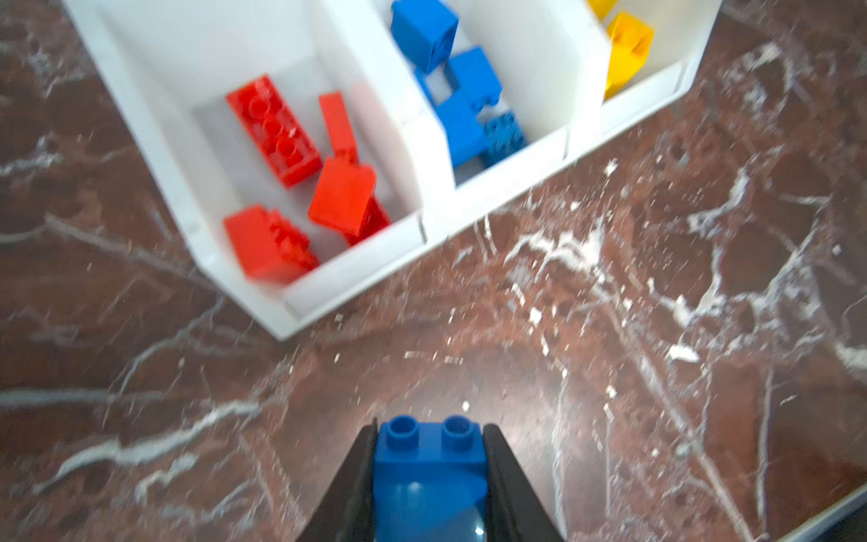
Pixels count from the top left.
(1) From the camera's view, does putting your hand on the left side of the blue lego at 429,458 and pushing move the blue lego at 429,458 toward the red lego at 290,153?
(A) yes (B) no
Solution: B
(2) Spin the picture a full turn in its own plane. Which side of the yellow brick at 630,35 is the red lego at 290,153 on then, right or left?
(A) right (B) left
Solution: B
(3) To bring the camera into contact with one of the blue lego at 429,458 or the yellow brick at 630,35, which needs less travel?
(A) the yellow brick (B) the blue lego
Solution: B
(4) Suppose you list the objects from nearest to farthest relative to the camera. Is the yellow brick at 630,35 listed later than the blue lego at 429,458?
(A) no (B) yes
Solution: B
